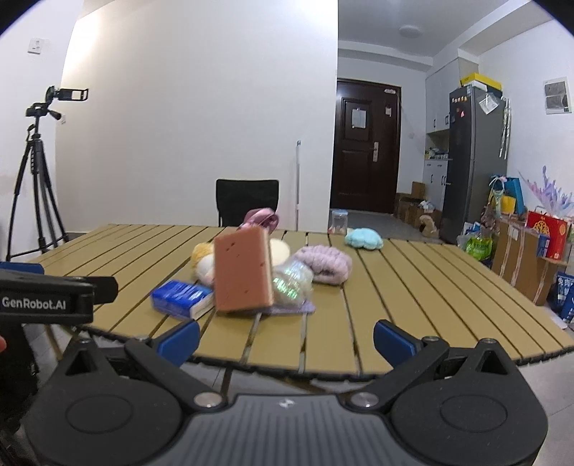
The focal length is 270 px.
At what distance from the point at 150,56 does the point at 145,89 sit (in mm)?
312

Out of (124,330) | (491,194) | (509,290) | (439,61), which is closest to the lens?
(124,330)

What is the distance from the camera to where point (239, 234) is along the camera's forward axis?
334mm

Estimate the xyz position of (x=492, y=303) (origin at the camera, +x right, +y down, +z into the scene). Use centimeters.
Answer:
(36.5, 7.9, 36.8)

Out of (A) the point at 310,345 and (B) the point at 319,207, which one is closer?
(A) the point at 310,345

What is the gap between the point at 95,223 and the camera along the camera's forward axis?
81.11 inches

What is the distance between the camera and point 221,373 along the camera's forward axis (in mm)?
245

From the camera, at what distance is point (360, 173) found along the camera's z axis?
387.6 centimetres

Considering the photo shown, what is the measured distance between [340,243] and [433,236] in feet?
8.888

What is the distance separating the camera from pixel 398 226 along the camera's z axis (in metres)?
3.362

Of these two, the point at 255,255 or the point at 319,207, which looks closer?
the point at 255,255

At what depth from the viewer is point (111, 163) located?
1859 millimetres

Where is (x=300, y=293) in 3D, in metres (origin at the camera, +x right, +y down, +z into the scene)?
(0.016, 0.043, 0.335)

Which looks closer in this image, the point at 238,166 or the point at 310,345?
the point at 310,345

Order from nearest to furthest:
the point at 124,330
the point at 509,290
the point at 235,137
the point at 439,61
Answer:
the point at 124,330 → the point at 509,290 → the point at 235,137 → the point at 439,61

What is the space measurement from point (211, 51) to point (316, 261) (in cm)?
202.6

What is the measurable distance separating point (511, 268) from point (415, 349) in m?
2.062

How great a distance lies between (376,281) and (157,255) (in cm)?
45.2

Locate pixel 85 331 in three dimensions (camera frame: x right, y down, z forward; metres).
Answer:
(-0.271, 0.096, 0.270)

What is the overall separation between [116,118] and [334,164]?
10.128 ft

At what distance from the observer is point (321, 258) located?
1.375ft

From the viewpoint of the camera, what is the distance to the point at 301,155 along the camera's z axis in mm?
1768

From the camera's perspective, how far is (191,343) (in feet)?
0.383
